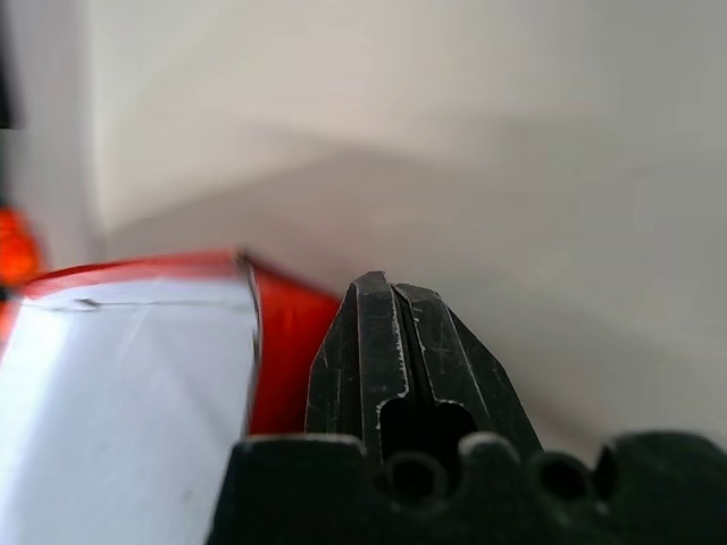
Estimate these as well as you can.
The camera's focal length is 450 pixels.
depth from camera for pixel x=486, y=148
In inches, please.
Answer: 3.7 inches, roughly.
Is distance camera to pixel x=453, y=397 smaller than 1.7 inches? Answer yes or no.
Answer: no
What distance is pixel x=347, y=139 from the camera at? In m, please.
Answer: 0.115 metres from the camera.
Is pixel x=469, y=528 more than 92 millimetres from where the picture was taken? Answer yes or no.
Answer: no
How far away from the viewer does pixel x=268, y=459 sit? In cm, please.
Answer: It's about 5.2 centimetres away.
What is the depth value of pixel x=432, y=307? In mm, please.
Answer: 79 millimetres.
